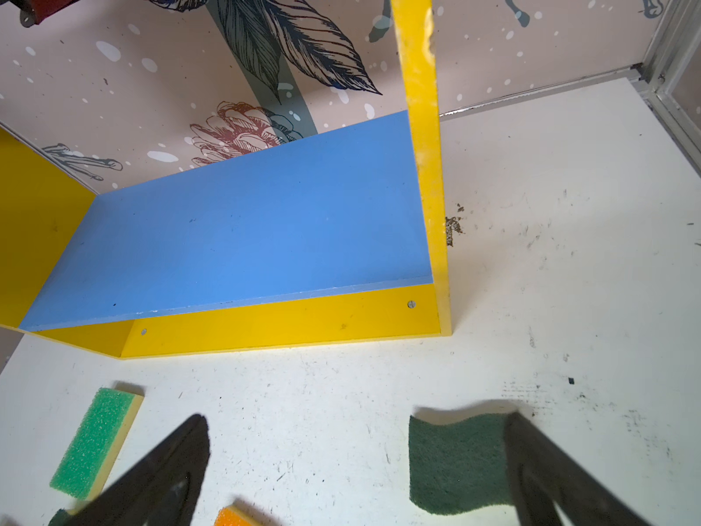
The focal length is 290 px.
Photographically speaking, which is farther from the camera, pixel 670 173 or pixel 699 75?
pixel 699 75

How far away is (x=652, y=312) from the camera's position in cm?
29.0

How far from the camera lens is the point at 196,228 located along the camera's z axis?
1.134ft

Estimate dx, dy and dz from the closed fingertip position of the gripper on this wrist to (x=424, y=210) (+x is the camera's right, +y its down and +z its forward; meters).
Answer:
(0.040, -0.077, 0.068)

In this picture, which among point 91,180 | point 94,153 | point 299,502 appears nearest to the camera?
point 299,502

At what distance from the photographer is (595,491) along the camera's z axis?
0.064 metres

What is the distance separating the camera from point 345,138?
336 millimetres

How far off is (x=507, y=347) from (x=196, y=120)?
657 mm

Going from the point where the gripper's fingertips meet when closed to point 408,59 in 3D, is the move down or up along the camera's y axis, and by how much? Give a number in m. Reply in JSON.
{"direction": "up", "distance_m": 0.115}

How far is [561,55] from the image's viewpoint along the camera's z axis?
0.459 meters

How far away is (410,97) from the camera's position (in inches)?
4.40

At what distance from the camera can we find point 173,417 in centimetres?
40.5

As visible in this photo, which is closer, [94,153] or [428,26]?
[428,26]

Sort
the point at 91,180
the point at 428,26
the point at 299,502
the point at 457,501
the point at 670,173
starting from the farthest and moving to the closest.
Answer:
the point at 91,180 > the point at 670,173 > the point at 299,502 > the point at 457,501 > the point at 428,26

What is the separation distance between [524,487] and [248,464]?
348mm

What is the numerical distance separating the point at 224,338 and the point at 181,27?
46.0 centimetres

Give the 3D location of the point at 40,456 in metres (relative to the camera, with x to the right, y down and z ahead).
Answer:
(-0.452, 0.264, 0.445)

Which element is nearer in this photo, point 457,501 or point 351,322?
point 457,501

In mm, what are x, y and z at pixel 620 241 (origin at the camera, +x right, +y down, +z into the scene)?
(308, -23, 330)

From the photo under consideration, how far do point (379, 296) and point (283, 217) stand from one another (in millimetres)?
154

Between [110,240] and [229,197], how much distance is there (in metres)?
0.178

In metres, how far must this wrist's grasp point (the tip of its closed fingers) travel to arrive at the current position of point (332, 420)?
0.271

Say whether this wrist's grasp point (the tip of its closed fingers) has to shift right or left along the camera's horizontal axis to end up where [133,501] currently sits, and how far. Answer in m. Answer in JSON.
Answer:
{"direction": "left", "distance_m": 0.047}

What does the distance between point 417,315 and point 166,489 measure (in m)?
0.305

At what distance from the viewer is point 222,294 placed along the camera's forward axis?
0.935ft

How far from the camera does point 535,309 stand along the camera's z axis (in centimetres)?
32.6

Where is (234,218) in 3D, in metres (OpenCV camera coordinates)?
(-0.129, -0.047, 0.332)
